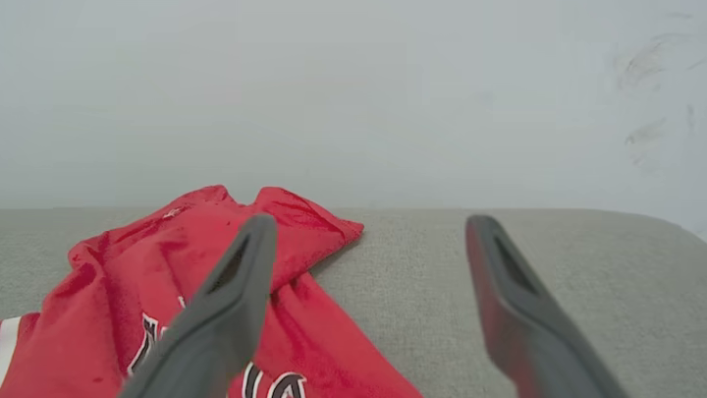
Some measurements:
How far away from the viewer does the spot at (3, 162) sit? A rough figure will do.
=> Close to 27 inches.
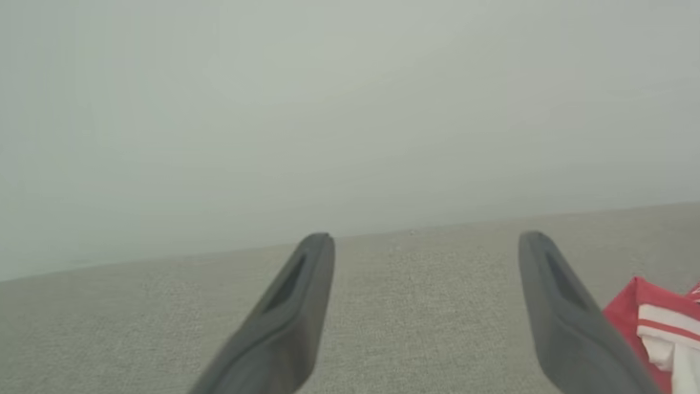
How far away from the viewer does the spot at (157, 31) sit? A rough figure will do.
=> Close to 22 inches.
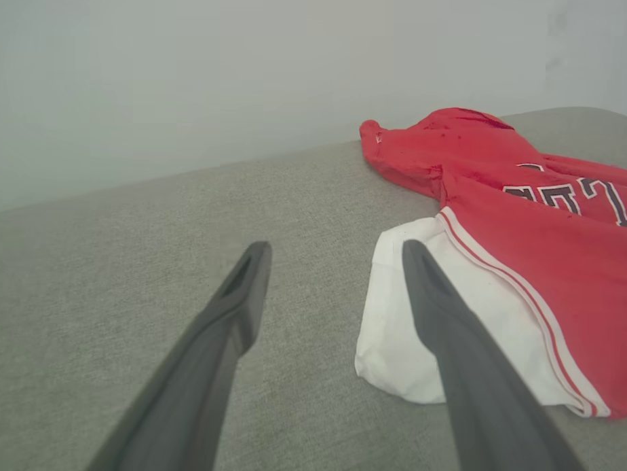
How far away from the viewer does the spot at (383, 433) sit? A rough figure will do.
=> Close to 7 inches.
